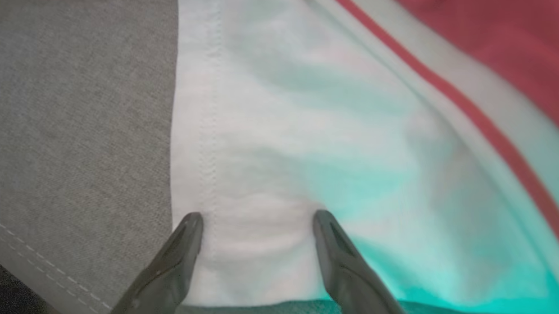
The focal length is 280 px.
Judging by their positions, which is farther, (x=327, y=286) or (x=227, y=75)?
(x=227, y=75)

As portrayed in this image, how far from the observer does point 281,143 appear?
0.10 meters

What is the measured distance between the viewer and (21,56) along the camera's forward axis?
0.12m

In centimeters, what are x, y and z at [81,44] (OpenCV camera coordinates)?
(-8.9, -5.1, 12.4)

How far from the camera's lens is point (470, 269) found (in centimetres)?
9.3

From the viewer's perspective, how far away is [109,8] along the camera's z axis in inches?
5.09

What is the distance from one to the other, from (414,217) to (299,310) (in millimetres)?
52

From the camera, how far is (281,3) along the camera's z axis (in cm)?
11.3

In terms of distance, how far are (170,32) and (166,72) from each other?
0.02 metres

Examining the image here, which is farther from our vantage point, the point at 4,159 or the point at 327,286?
the point at 4,159

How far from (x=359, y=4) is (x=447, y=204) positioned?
0.257 feet

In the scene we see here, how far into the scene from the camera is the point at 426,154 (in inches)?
4.02

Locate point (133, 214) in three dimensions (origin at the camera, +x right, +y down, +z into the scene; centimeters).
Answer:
(-5.7, 2.2, 10.3)

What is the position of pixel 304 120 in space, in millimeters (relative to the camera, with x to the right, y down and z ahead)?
(9, -13, 106)

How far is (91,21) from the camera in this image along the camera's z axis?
0.13 m

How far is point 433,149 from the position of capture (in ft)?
0.34

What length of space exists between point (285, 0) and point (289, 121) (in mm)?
46

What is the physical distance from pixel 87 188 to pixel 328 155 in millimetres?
97

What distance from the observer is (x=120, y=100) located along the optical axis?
0.377 ft
